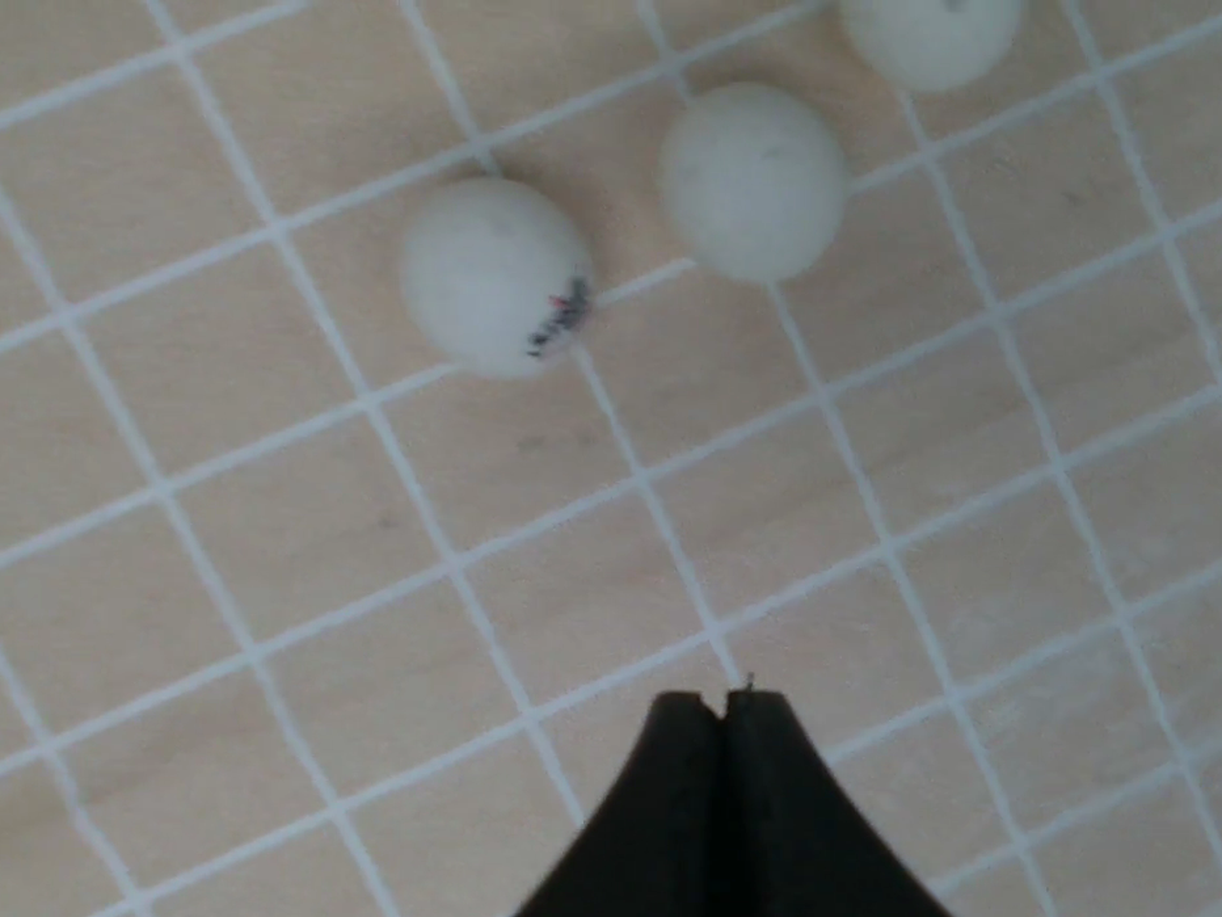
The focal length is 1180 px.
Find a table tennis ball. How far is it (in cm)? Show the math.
Position in the image: (498, 270)
Edges: (414, 222), (575, 329)
Apparent size = sqrt((575 - 414)^2 + (329 - 222)^2) = 193 px
Real size: about 3.7 cm
Depth = focal length * real size / apparent size = 1180 * 3.7 / 193 = 22.6 cm
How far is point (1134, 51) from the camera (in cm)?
28.5
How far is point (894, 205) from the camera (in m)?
0.277
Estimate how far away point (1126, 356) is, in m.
0.291
